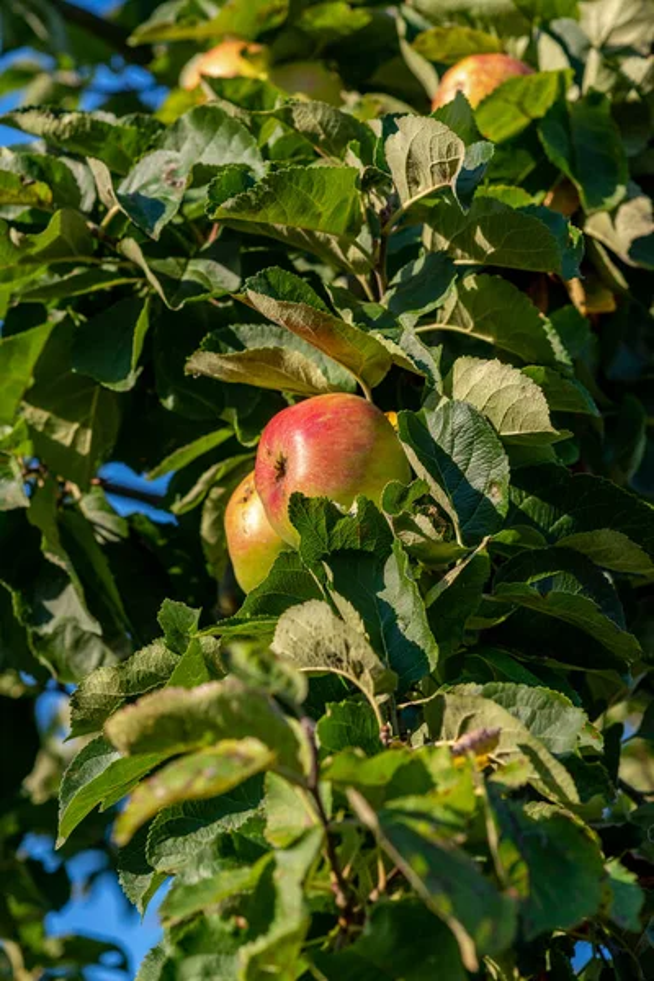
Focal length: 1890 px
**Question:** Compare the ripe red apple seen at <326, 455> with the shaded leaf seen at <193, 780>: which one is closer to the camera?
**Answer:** shaded leaf

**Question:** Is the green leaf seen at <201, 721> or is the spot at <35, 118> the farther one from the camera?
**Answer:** spot at <35, 118>

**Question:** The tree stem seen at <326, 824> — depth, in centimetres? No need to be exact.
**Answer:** 79

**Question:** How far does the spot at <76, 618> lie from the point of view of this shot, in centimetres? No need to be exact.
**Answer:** 131

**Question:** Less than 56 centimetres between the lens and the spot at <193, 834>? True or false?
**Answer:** False

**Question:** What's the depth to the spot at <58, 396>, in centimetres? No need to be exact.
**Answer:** 133

